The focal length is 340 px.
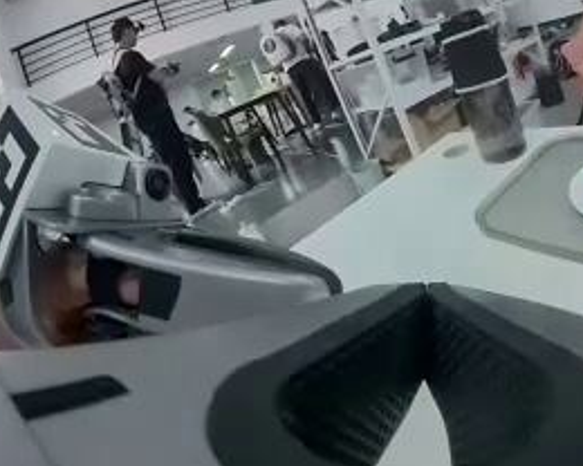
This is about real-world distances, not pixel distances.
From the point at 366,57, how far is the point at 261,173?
189.8 cm

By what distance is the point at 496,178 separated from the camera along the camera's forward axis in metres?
0.45

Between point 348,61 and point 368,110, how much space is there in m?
0.36

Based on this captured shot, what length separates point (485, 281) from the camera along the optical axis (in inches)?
12.31

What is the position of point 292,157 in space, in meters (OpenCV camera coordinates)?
(-0.008, -0.756, 3.551)

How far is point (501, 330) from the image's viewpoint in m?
0.08

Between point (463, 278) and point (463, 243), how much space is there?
0.06m

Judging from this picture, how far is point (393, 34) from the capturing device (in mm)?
1724

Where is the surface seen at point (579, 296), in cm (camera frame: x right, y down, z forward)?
(22.9, 7.4, 22.7)

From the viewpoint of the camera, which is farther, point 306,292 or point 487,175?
point 487,175

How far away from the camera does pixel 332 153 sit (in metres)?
3.03

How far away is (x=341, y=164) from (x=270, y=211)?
669 millimetres

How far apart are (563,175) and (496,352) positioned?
408 mm

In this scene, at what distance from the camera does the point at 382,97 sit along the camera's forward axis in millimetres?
1995

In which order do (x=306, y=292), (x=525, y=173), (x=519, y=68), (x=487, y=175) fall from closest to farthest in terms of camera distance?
(x=306, y=292), (x=525, y=173), (x=487, y=175), (x=519, y=68)

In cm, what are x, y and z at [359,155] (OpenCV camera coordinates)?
(51.9, -59.6, 262.6)

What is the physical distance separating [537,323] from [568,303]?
0.22 meters

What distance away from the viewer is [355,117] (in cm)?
228.0

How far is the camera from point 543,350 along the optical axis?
0.07 meters

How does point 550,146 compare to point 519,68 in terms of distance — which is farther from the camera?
point 519,68

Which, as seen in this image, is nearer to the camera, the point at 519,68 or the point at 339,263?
the point at 339,263

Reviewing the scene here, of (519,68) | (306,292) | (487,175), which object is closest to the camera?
(306,292)

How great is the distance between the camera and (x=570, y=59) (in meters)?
1.41
